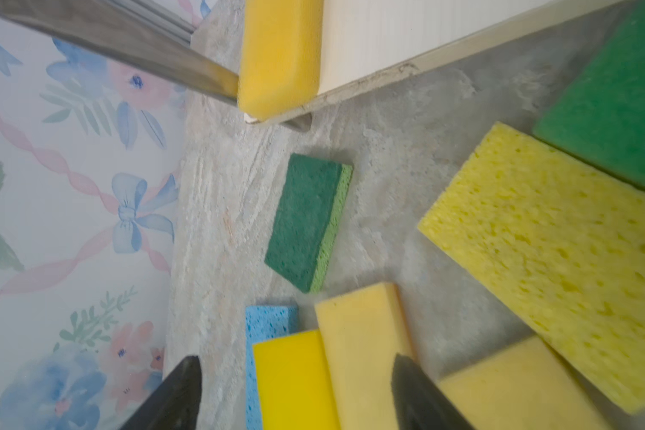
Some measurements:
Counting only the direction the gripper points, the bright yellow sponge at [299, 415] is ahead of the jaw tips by 8 cm.
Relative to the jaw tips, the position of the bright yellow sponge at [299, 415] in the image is lower.
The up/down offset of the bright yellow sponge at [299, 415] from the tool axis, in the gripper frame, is 16 cm down.
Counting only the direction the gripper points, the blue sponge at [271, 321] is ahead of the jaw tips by 16 cm.
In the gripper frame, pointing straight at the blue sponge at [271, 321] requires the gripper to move down.
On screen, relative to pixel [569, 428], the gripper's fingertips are higher.
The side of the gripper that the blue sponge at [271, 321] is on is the left.
